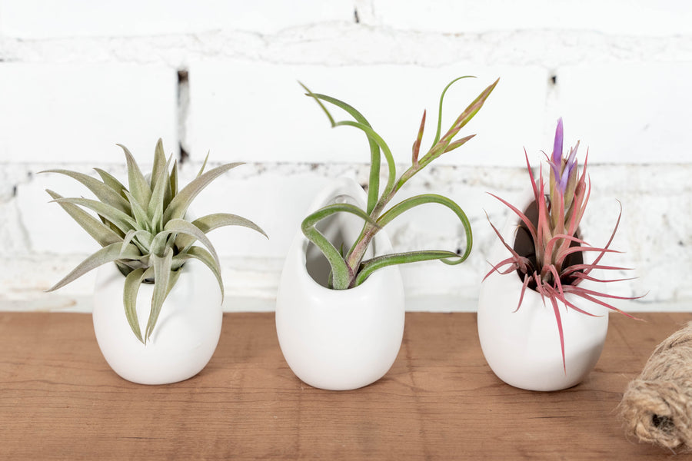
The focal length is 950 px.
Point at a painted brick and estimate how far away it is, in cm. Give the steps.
Position in the image: (377, 92)
Edges: (190, 111), (540, 111)
Size in pixels = 540 − 190 = 350 px
Real size ≈ 22.9 cm
Depth = focal length × real size ÷ size in pixels = 950 × 22.9 ÷ 350 = 62.2 cm
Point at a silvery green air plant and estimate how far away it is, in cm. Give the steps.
Position in the image: (146, 228)
Edges: (48, 191), (263, 233)
Size in pixels = √((263 − 48)² + (233 − 191)²) = 219 px
Real size ≈ 12.1 cm
Depth = focal length × real size ÷ size in pixels = 950 × 12.1 ÷ 219 = 52.5 cm
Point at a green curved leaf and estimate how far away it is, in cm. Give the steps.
Position in the image: (370, 142)
Edges: (300, 82), (377, 202)
Size in pixels = √((377 − 300)² + (202 − 82)²) = 143 px
Real size ≈ 7.6 cm
Depth = focal length × real size ÷ size in pixels = 950 × 7.6 ÷ 143 = 50.5 cm
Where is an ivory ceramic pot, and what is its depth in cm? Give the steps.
Position in the image: (339, 315)
Edges: (334, 183), (341, 389)
Size in pixels = √((341 − 334)² + (389 − 183)²) = 206 px
Real size ≈ 11.4 cm
Depth = focal length × real size ÷ size in pixels = 950 × 11.4 ÷ 206 = 52.6 cm
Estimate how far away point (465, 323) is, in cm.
62.9
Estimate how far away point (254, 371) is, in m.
0.557
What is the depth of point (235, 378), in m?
0.549
